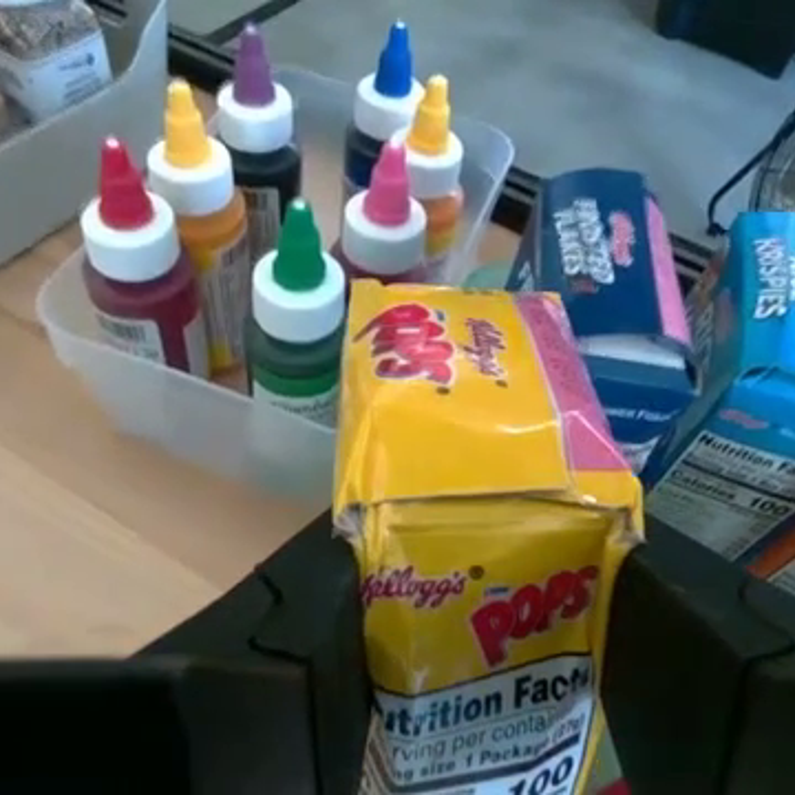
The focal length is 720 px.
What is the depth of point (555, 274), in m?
0.184
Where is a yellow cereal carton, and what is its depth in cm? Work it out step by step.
Position in the image: (486, 482)
Edge pixels: (344, 536), (636, 541)
Size in pixels = √((636 − 344)² + (541 − 536)²) = 292 px
True size ≈ 3.4 cm
Distance from the camera = focal length × true size ÷ size in pixels = 720 × 3.4 ÷ 292 = 8.4 cm
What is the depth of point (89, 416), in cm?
28.4
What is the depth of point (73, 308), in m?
0.240
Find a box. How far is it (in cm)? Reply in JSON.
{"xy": [592, 252], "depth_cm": 18.3}
